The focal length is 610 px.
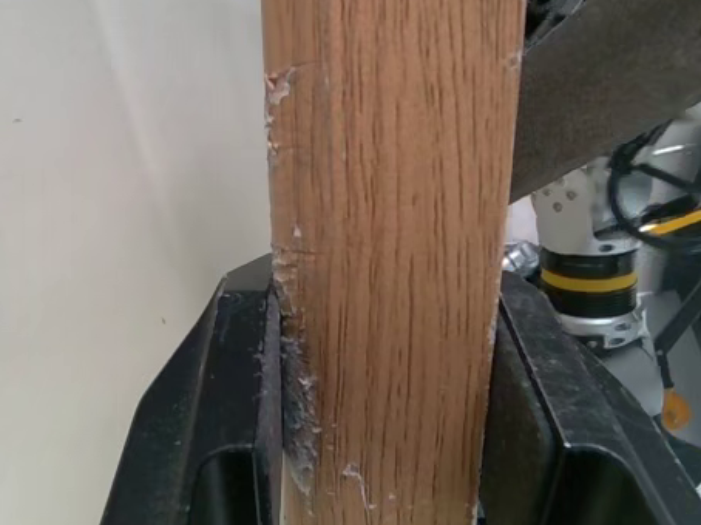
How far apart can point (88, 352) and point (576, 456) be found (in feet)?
0.519

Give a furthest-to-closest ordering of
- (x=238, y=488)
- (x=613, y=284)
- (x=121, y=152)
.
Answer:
(x=613, y=284) → (x=121, y=152) → (x=238, y=488)

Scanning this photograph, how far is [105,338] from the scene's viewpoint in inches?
7.47

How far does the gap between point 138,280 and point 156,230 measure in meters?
0.024

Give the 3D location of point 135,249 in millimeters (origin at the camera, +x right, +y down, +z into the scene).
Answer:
(-77, -5, 213)

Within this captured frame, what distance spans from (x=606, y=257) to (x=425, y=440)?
0.303 m

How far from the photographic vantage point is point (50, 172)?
17.7 cm

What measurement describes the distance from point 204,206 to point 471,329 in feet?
0.680

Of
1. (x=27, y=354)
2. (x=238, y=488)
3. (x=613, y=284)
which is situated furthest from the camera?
(x=613, y=284)

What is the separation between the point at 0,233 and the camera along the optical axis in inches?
6.14

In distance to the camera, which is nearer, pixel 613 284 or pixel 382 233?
pixel 382 233

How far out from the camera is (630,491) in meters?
0.060

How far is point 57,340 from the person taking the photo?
0.170 m

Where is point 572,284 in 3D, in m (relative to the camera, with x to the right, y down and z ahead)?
(0.128, 0.013, 0.361)

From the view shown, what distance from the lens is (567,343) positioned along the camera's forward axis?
7.4cm

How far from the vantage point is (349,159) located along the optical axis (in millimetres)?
68

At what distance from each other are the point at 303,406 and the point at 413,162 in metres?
0.034

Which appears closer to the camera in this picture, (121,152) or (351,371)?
(351,371)

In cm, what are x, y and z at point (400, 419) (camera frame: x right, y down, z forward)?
(0.6, 2.0, 7.8)

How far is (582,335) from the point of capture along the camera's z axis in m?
0.366

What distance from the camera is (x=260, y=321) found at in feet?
0.248

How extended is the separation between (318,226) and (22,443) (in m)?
0.124

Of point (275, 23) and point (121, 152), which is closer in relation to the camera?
point (275, 23)
